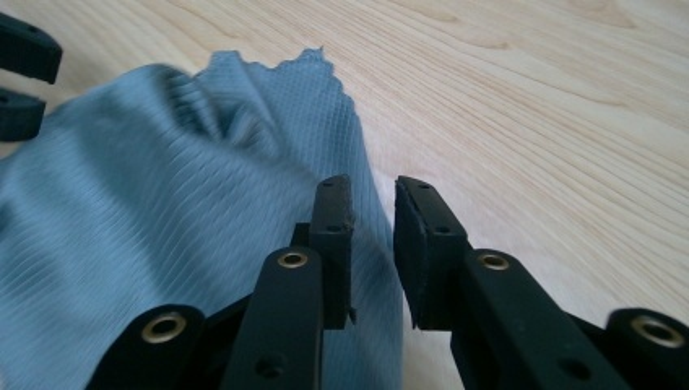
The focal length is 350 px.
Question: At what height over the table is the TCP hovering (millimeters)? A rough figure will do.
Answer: The tips are 32 mm up.

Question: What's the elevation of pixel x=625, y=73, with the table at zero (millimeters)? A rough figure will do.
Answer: Its height is 0 mm.

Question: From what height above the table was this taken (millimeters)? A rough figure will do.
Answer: It's 134 mm up.

